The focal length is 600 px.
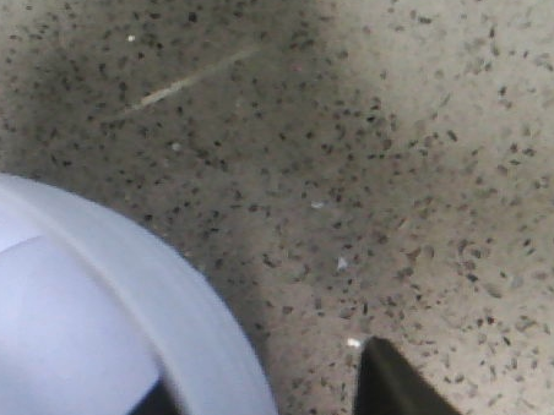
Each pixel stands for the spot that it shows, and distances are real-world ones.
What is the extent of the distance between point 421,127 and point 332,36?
0.033m

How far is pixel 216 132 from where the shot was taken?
0.168 m

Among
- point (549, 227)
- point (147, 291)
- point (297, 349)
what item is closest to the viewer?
point (147, 291)

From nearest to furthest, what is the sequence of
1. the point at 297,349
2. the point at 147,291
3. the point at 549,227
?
the point at 147,291 < the point at 549,227 < the point at 297,349

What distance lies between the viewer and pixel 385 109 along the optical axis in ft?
0.498

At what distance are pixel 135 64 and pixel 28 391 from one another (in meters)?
0.101

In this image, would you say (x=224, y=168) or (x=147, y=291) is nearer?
(x=147, y=291)

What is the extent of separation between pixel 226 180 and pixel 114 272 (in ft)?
0.244

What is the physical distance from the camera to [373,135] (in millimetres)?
153

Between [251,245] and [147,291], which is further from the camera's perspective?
[251,245]

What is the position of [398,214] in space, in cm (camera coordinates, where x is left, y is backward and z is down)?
(-3.1, -15.1, 0.2)

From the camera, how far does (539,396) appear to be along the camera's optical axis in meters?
0.141

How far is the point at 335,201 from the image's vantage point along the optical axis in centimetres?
15.7

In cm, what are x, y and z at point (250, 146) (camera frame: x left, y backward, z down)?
(0.7, -16.5, -1.7)

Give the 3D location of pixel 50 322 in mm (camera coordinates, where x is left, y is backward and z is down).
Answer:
(65, -174, 33)

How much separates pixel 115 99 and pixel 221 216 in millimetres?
48

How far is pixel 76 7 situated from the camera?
0.183m

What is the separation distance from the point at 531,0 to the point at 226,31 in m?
0.077

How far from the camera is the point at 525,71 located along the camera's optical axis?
0.140 metres

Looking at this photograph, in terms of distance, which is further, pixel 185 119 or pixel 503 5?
pixel 185 119

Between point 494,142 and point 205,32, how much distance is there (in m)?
0.083

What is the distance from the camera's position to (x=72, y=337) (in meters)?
0.172

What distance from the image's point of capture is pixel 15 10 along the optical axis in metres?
0.191
